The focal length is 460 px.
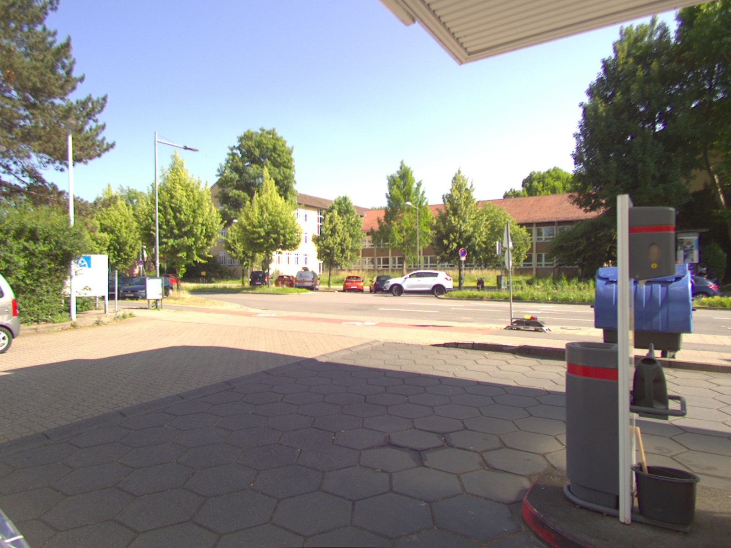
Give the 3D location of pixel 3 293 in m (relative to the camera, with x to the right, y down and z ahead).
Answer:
(-7.25, 0.38, 8.70)

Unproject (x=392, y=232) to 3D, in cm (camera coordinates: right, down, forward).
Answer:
(304, -473, 5324)

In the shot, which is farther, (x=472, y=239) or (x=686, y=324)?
(x=472, y=239)

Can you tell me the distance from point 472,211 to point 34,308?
2801 centimetres

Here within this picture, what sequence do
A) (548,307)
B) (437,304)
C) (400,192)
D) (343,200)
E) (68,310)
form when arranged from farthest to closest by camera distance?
(343,200) → (400,192) → (437,304) → (548,307) → (68,310)

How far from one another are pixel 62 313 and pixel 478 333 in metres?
11.6

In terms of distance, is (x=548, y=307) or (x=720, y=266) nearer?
(x=548, y=307)

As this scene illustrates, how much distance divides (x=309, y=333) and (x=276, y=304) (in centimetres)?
1393

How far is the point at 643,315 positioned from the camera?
722 cm

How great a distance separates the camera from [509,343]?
9500 millimetres

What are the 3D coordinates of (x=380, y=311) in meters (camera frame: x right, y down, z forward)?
(0.65, 1.60, 19.97)

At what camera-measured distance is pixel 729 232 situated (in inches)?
1426

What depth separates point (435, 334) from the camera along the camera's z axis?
36.0 feet

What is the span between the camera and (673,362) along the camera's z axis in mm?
7100

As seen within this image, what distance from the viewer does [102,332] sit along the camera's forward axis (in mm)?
11392

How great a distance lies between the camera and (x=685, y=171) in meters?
32.3

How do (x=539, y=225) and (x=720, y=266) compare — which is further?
(x=539, y=225)

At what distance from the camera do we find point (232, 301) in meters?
26.8

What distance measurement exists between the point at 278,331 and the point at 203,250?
1893 centimetres

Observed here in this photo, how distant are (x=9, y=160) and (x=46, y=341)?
1563 centimetres

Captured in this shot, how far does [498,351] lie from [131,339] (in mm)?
8078

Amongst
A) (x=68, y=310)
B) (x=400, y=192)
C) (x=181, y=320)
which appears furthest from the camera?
(x=400, y=192)

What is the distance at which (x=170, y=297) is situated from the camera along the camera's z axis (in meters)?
26.4
